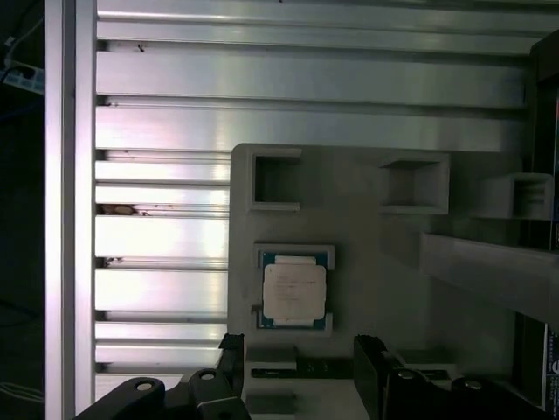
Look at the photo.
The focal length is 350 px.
Between point [48, 38] and the cpu near [296, 291], what's the distance in millimetres? Use a full sentence.
A straight line from point [48, 38] to the cpu near [296, 291] would be 253 millimetres long.
What distance is the cpu near [296, 291] from the camera at in millimetres? Use a full sentence.
In camera coordinates, the cpu near [296, 291] has a depth of 238 millimetres.
Between point [155, 165] and point [117, 19], what's the distance in millimetres? Use a full sentence.
Point [155, 165] and point [117, 19] sit about 110 millimetres from each other.
